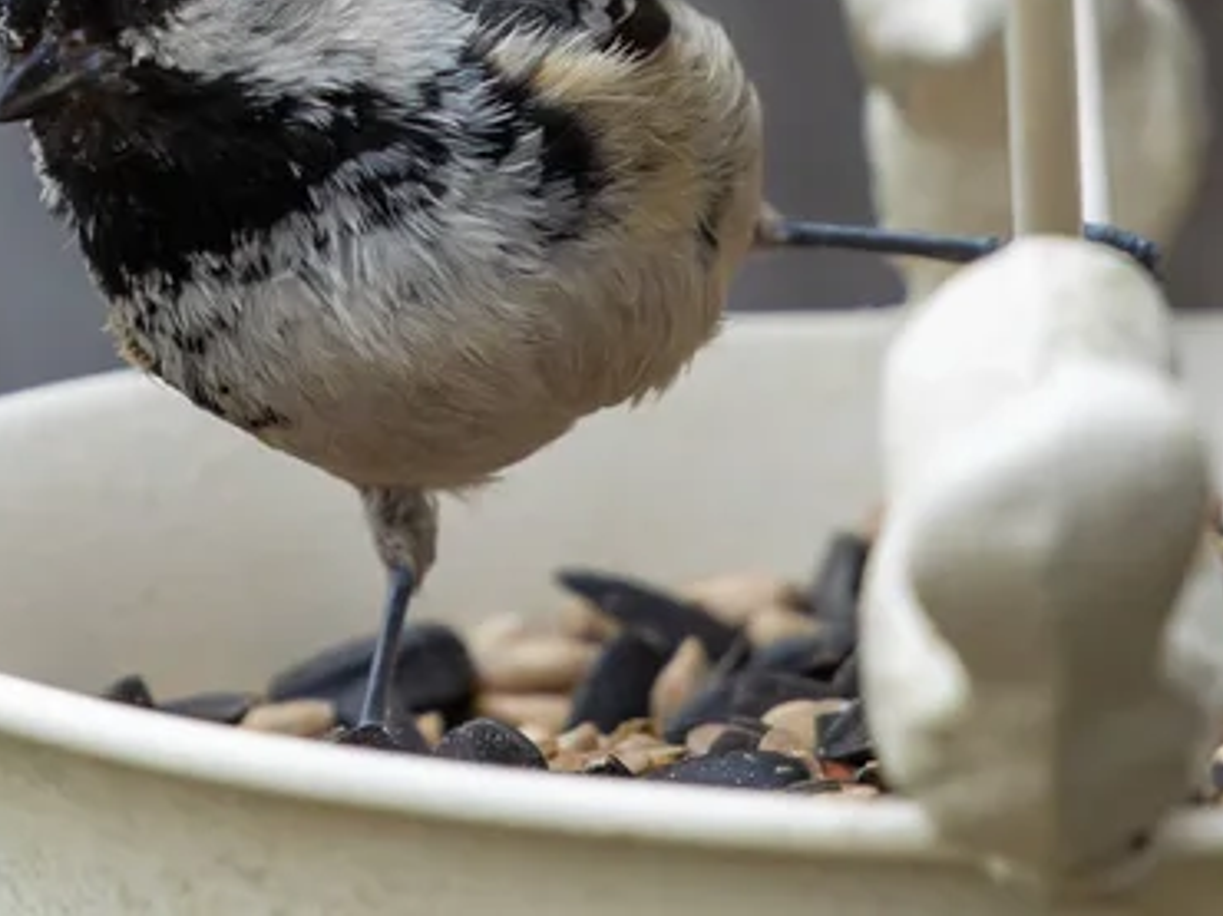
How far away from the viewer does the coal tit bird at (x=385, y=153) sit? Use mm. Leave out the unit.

242

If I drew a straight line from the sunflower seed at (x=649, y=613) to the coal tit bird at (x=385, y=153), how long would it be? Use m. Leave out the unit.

0.062

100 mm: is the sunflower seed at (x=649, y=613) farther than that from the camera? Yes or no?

yes

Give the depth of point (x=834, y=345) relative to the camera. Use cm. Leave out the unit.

29.8

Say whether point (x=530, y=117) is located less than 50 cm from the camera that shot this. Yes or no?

yes

